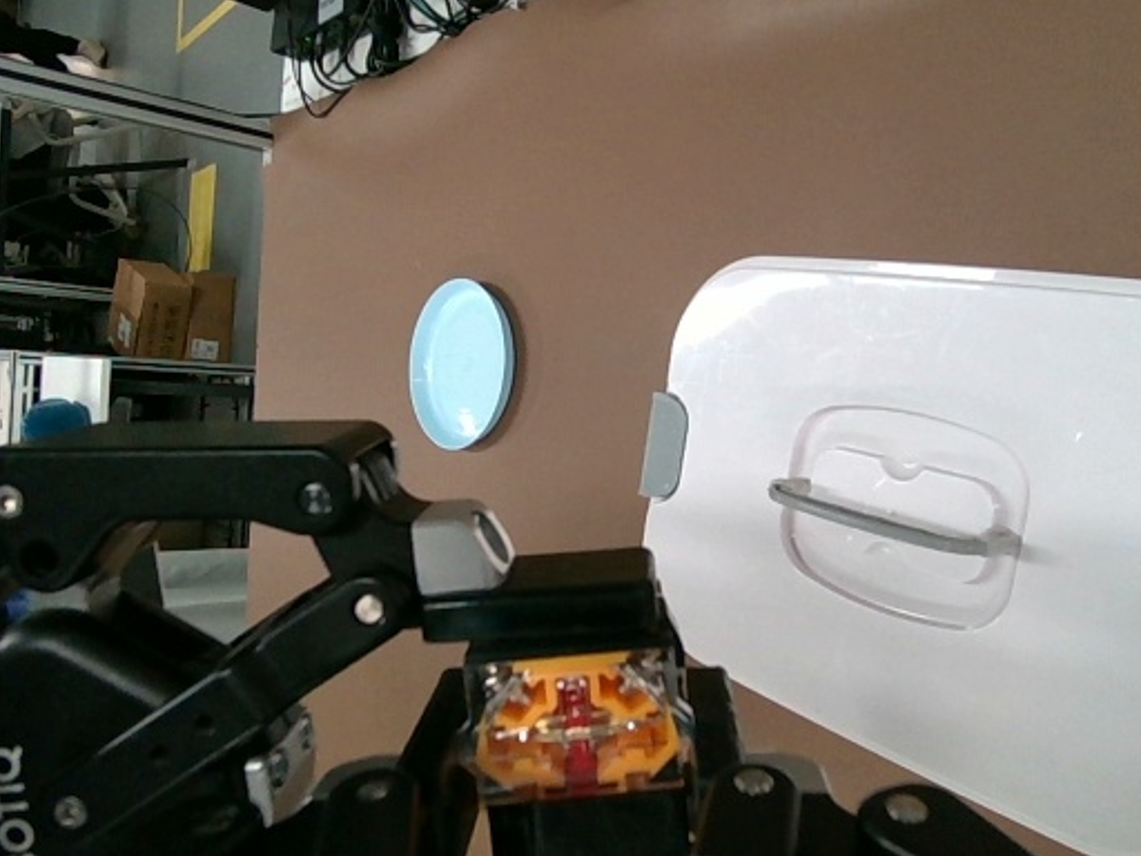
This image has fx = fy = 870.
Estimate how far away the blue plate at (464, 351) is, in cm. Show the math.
Physical size ≈ 17.9 cm
Edges: (462, 279), (462, 446)
Size in pixels = 446 - 279 = 167 px
Distance = focal length * physical size / size in pixels = 870 * 17.9 / 167 = 93.3 cm
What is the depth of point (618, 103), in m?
0.792
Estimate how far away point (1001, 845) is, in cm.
10.1
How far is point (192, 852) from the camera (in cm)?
10.1
